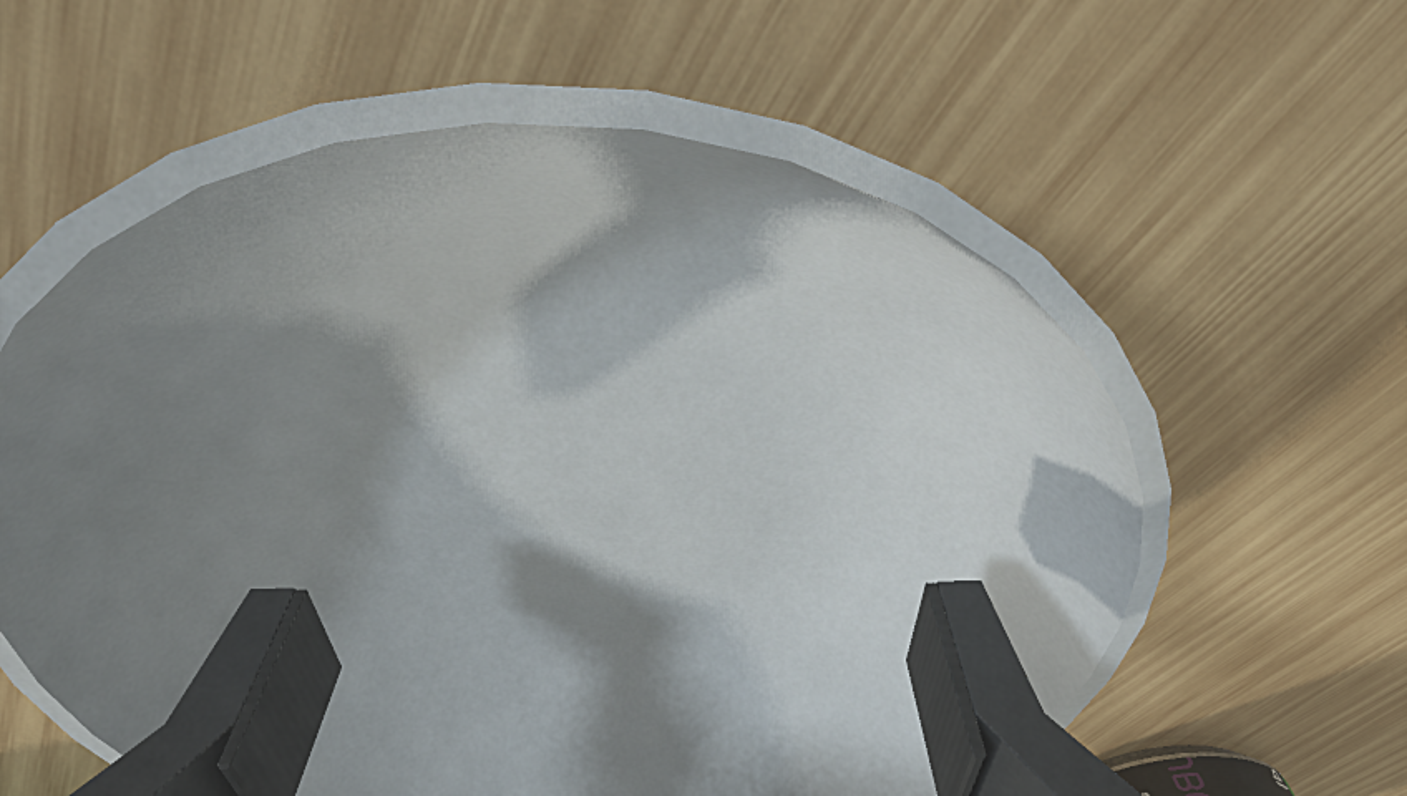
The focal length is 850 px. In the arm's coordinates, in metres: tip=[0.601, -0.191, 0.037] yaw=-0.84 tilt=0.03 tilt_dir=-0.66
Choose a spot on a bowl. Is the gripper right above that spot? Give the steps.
Bowl: pixel (561, 445)
Spot straight below the gripper: (626, 485)
Gap right in the image ~ -0.009 m
Gap up in the image ~ 0.008 m
Image right, in the arm's axes = (cos(yaw), sin(yaw)) = (cos(-0.84), sin(-0.84)) = (0.667, -0.745)
Image up, in the arm's axes = (-sin(yaw), cos(yaw)) = (0.745, 0.667)
Move = gap right * image right + gap up * image up = -0.009 * (0.667, -0.745) + 0.008 * (0.745, 0.667) = (0.000, 0.012) m
Target = tip + move = (0.601, -0.191) + (0.000, 0.012) = (0.601, -0.179) m
Distance to move = sqrt(0.000**2 + 0.012**2) = 0.012 m
Lined up (within 0.02 m)? 0.012 < 0.02, so yes
